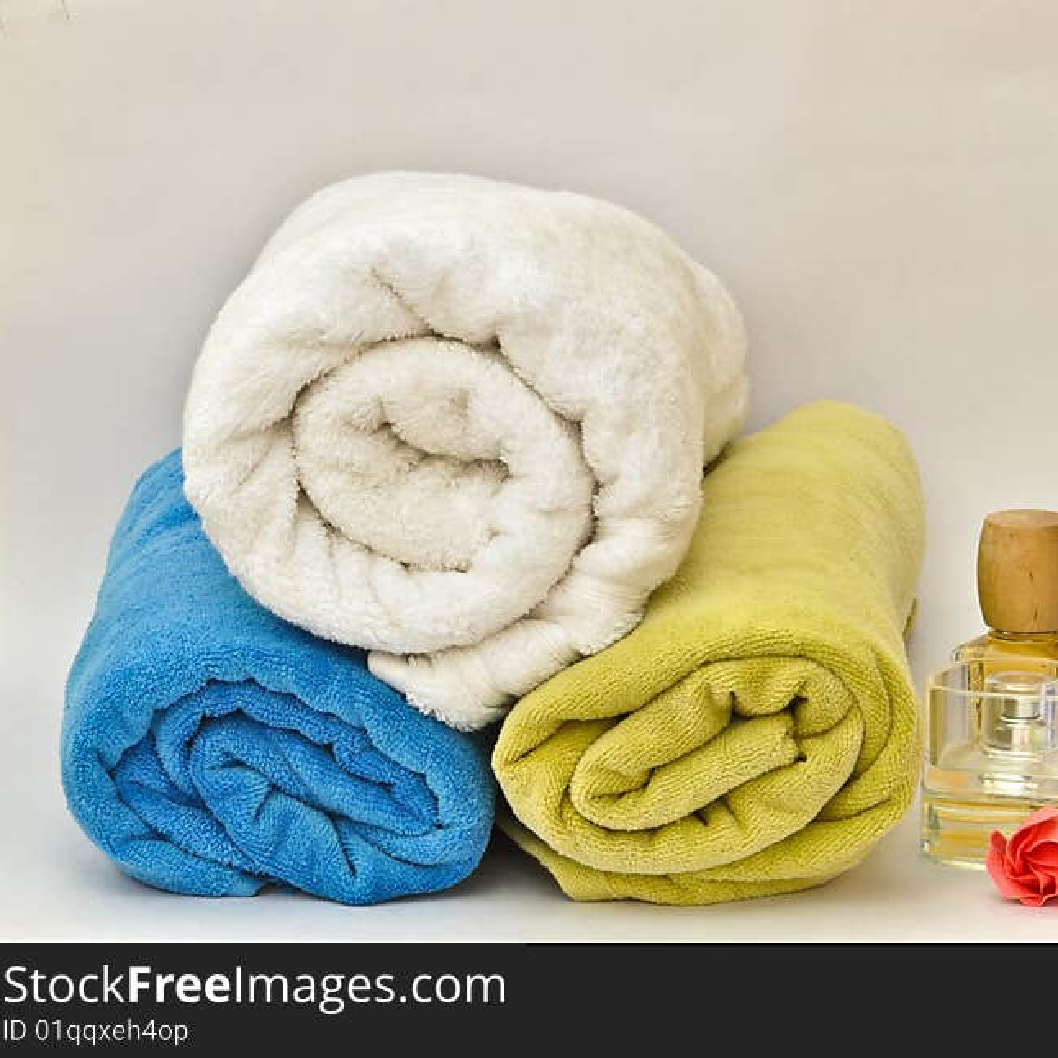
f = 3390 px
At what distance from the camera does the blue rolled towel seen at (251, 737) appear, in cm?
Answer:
110.5
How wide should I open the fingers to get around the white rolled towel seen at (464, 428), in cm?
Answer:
16.9
